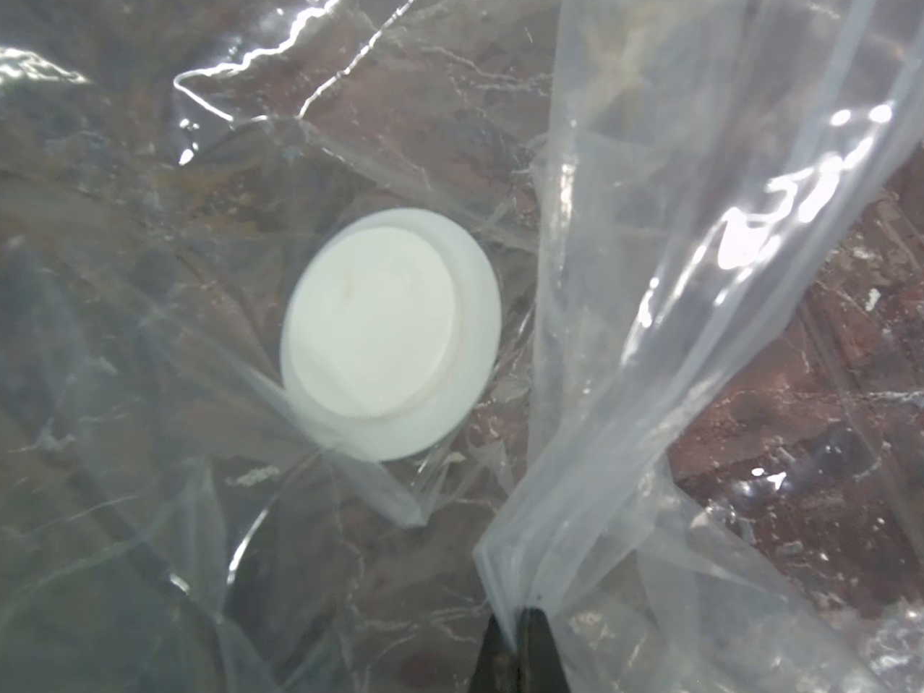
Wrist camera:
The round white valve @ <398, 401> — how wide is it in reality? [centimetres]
Something like 6.3 centimetres.

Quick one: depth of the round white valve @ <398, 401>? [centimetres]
The round white valve @ <398, 401> sits about 13.8 centimetres away.

